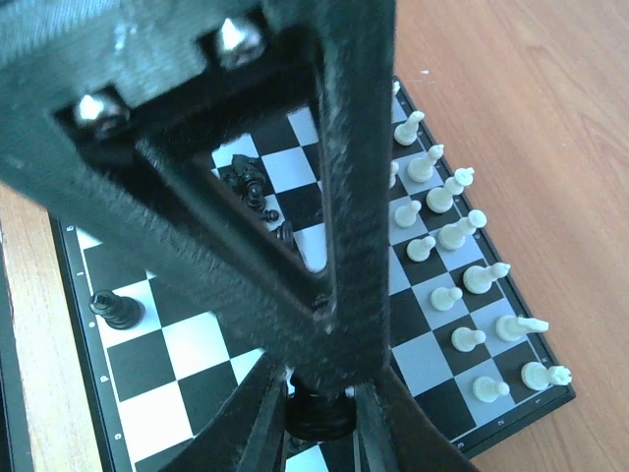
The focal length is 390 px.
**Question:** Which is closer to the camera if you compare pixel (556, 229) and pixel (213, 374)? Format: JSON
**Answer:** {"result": "pixel (213, 374)"}

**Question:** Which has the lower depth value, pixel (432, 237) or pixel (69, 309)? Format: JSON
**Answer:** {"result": "pixel (69, 309)"}

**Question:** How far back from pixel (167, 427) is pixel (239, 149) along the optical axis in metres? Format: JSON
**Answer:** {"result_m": 0.069}

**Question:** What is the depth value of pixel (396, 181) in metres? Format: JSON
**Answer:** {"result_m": 0.291}

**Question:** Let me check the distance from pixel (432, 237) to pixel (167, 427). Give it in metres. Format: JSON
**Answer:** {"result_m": 0.208}

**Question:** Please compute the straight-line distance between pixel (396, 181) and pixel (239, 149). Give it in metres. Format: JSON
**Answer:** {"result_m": 0.119}

